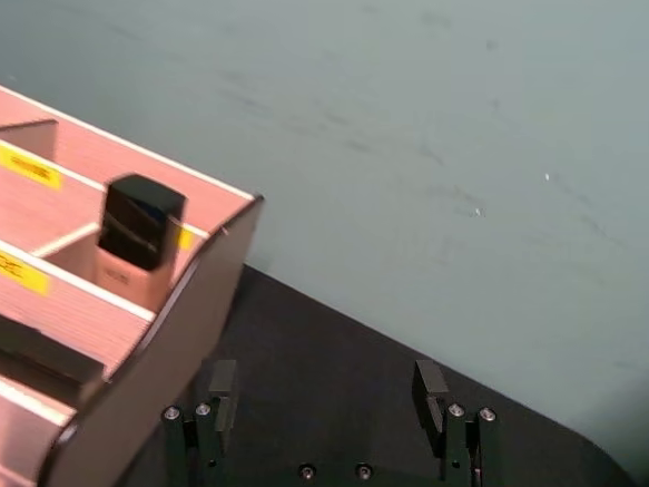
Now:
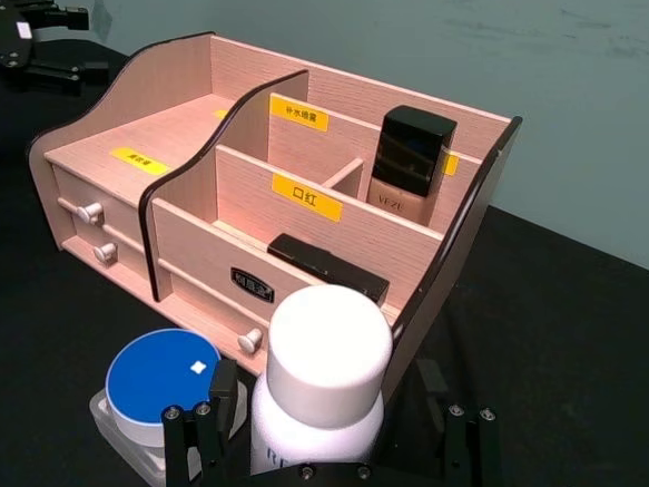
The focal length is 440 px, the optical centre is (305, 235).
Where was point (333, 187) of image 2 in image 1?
[46, 256]
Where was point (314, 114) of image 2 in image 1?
[45, 169]
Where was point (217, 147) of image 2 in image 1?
out of view
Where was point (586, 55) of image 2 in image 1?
[337, 144]
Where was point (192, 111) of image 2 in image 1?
out of view
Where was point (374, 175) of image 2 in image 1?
[99, 245]
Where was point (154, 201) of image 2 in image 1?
out of view
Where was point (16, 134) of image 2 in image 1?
out of view
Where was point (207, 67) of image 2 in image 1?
out of view
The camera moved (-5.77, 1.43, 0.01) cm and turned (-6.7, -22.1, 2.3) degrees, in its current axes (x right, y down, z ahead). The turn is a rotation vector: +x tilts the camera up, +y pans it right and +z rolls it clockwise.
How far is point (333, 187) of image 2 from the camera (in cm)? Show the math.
In image 1: (46, 256)
Lens distortion: small
Corrected for the turn = (46, 256) rotated by (6.7, 22.1, -2.3) degrees = (240, 210)
Disparity in x = 240 − 333 = -93 px
Pixels from centre = 240 − 305 = -65 px
Depth = (focal length × move right − pixels from centre × move ahead) ÷ disparity = (440 × (-5.77) − (-65) × 0.01) ÷ (-93) = (-2538.8 − (-0.65)) ÷ (-93) = -2538.15 ÷ (-93) = 27.3 cm
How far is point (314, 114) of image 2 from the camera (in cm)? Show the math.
In image 1: (45, 169)
Lens distortion: small
Corrected for the turn = (45, 169) rotated by (6.7, 22.1, -2.3) degrees = (233, 133)
Disparity in x = 233 − 314 = -81 px
Pixels from centre = 233 − 305 = -72 px
Depth = (focal length × move right − pixels from centre × move ahead) ÷ disparity = (440 × (-5.77) − (-72) × 0.01) ÷ (-81) = (-2538.8 − (-0.72)) ÷ (-81) = -2538.08 ÷ (-81) = 31.3 cm
